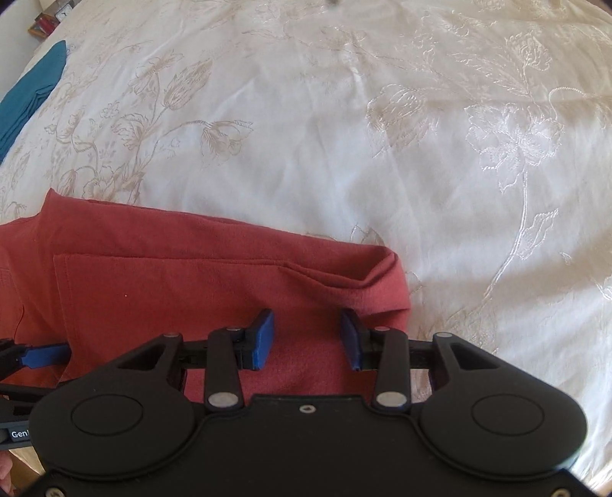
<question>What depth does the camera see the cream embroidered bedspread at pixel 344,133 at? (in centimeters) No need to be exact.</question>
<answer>18</answer>
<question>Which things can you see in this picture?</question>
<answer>A folded red cloth item, a cream floral-patterned cover, a bit of teal fabric and black grippers with blue tips.</answer>
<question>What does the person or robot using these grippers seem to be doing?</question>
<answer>Folding or handling a garment</answer>
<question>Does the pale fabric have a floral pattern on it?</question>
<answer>Yes, it has flowers and leafy stems on it.</answer>
